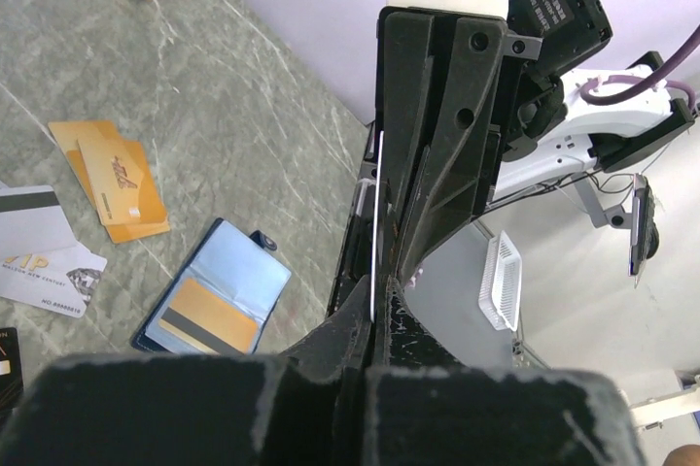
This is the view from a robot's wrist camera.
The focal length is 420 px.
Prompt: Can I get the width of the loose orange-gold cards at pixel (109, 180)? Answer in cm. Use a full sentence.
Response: The estimated width of the loose orange-gold cards at pixel (109, 180) is 6.5 cm.

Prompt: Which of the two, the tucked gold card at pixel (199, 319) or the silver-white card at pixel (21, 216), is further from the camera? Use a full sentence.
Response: Comparing how far the tucked gold card at pixel (199, 319) and the silver-white card at pixel (21, 216) are from the camera, the farther is the tucked gold card.

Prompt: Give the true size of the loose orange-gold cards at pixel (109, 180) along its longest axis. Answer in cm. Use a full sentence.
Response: The real-world length of the loose orange-gold cards at pixel (109, 180) comes to approximately 12.0 cm.

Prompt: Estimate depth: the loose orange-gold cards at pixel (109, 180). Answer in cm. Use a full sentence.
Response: From the lens, the loose orange-gold cards at pixel (109, 180) is about 37.4 cm away.

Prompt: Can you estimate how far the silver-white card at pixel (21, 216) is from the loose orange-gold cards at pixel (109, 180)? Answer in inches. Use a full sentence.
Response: From the loose orange-gold cards at pixel (109, 180) to the silver-white card at pixel (21, 216) it is 2.9 in.

